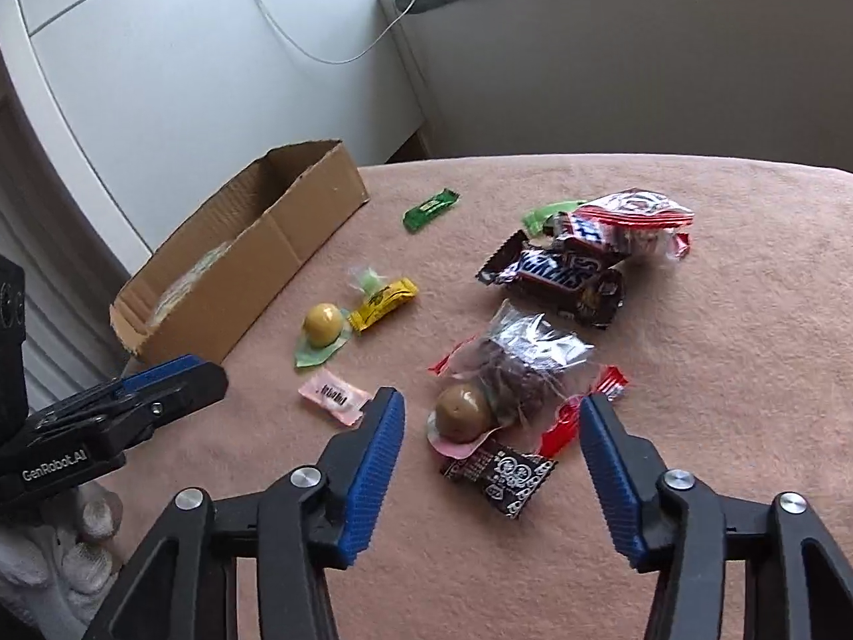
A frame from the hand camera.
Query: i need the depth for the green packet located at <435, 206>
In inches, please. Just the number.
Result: 12.4
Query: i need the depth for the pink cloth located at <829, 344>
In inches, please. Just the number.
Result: 6.0
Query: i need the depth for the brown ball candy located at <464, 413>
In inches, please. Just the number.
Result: 6.7
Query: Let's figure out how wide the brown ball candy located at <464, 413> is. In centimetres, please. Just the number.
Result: 2.5
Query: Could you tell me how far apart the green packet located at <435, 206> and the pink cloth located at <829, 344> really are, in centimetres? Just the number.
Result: 28.5
